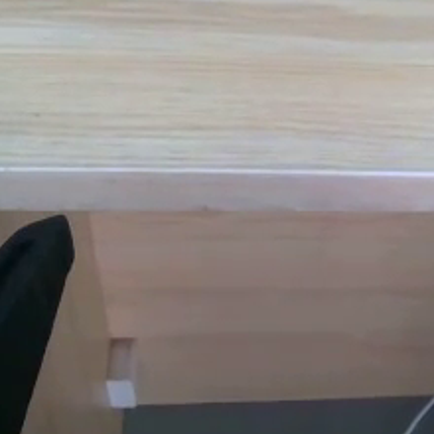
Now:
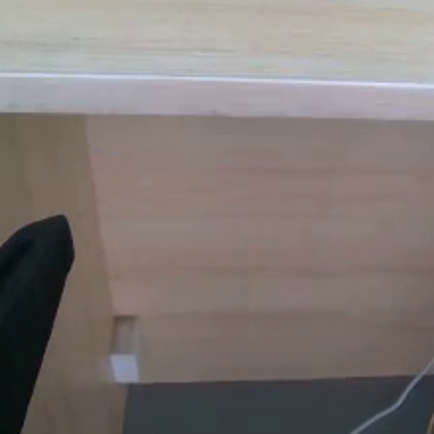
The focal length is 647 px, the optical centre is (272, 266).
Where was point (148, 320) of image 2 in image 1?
[146, 342]
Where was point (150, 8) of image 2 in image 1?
[129, 70]
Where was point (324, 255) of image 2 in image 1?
[329, 278]
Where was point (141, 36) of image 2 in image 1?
[115, 109]
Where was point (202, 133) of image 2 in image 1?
hidden
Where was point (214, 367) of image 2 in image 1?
[214, 390]
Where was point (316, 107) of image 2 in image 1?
[326, 201]
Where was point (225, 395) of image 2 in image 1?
[226, 418]
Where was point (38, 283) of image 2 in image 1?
on the gripper
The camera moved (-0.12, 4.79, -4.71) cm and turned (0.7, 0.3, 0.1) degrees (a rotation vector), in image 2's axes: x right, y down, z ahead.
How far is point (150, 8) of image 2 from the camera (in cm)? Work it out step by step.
Match in image 1: (129, 70)
Lens distortion: small
With the camera's turn undone = (129, 70) rotated by (-0.7, -0.3, -0.1) degrees = (126, 79)
Parallax in y = 79 − 8 = 71 px
Pixels from centre = 79 − 266 = -187 px
Depth = (focal length × move down − pixels from centre × move ahead) ÷ parallax = (647 × 4.79 − (-187) × (-4.71)) ÷ 71 = (3099.13 − 880.77) ÷ 71 = 2218.36 ÷ 71 = 31.2 cm
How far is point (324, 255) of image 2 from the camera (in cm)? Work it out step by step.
Match in image 1: (329, 278)
Lens distortion: small
With the camera's turn undone = (329, 278) rotated by (-0.7, -0.3, -0.1) degrees = (326, 286)
Parallax in y = 286 − 255 = 31 px
Pixels from centre = 286 − 266 = 20 px
Depth = (focal length × move down − pixels from centre × move ahead) ÷ parallax = (647 × 4.79 − 20 × (-4.71)) ÷ 31 = (3099.13 − (-94.2)) ÷ 31 = 3193.33 ÷ 31 = 103.0 cm
